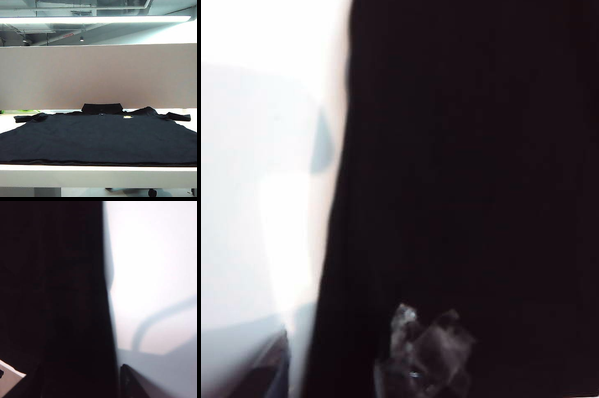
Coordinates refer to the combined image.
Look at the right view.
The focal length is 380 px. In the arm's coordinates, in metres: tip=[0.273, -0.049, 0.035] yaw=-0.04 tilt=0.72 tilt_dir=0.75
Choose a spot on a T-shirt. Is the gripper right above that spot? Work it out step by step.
T-shirt: at (470, 164)
Going straight down, the gripper lands at: (309, 332)
Error right in the image ≈ 0.056 m
Error up in the image ≈ 0.049 m
Image right, in the arm's axes = (cos(yaw), sin(yaw)) = (cos(-0.04), sin(-0.04)) = (0.999, -0.040)
Image up, in the arm's axes = (-sin(yaw), cos(yaw)) = (0.040, 0.999)
Move = error right × image right + error up × image up = 0.056 × (0.999, -0.040) + 0.049 × (0.040, 0.999) = (0.058, 0.047) m
Goal = tip + move = (0.273, -0.049) + (0.058, 0.047) = (0.331, -0.002) m
Distance to move = √(0.058² + 0.047²) = 0.075 m
Lined up (within 0.02 m)? 0.075 ≥ 0.02, so no
